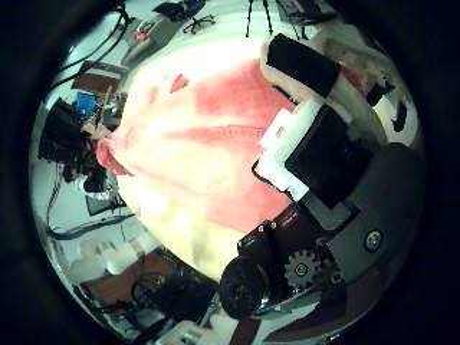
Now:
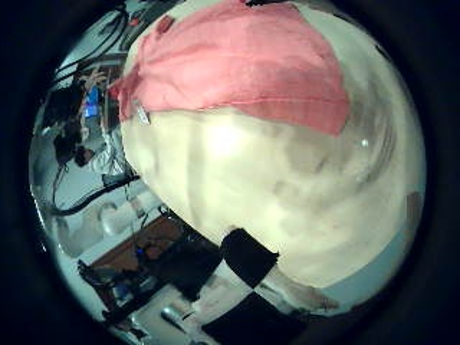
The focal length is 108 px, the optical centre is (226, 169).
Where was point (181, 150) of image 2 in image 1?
[197, 215]
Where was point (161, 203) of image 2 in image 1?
[160, 245]
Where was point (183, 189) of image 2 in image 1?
[193, 241]
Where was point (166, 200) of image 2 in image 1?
[168, 245]
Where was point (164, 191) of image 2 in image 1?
[168, 239]
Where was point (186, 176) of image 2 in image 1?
[198, 234]
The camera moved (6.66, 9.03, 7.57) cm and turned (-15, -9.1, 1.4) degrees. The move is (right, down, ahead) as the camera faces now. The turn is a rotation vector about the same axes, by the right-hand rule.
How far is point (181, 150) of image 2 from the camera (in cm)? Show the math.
Match in image 1: (197, 215)
Lens distortion: small
Corrected for the turn = (197, 215) rotated by (15, 9.1, -1.4) degrees = (217, 184)
Parallax in x = 217 - 181 = 36 px
Pixels from centre = 217 - 226 = -9 px
Depth = (focal length * move right - pixels from centre * move ahead) / parallax = (108 * 6.66 - (-9) * 7.57) / 36 = (719.28 - (-68.13)) / 36 = 787.41 / 36 = 21.9 cm
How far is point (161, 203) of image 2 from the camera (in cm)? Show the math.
Match in image 1: (160, 245)
Lens distortion: too large to triangulate
Depth by eye: about 46.1 cm
